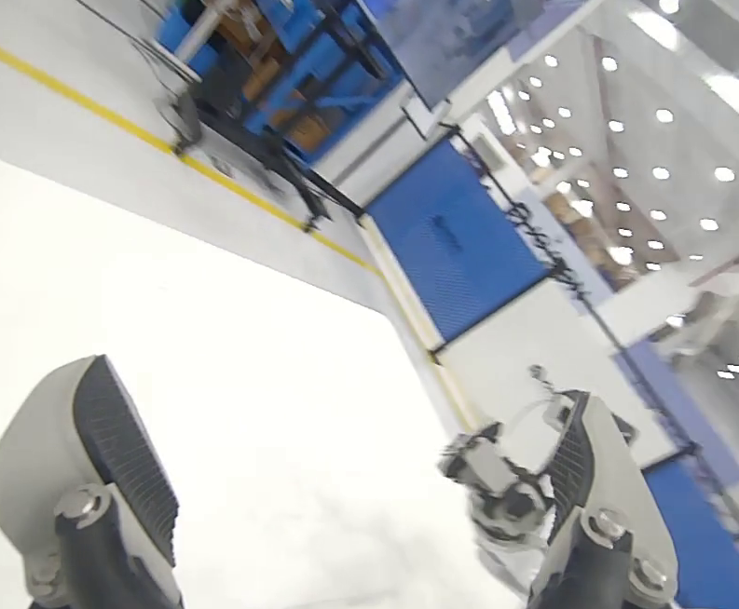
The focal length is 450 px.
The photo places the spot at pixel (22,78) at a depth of 162 centimeters.
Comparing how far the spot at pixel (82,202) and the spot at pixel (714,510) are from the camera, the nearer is the spot at pixel (82,202).
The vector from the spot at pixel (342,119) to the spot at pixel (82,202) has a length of 316 centimeters.
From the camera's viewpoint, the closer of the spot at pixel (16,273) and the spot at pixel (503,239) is the spot at pixel (16,273).
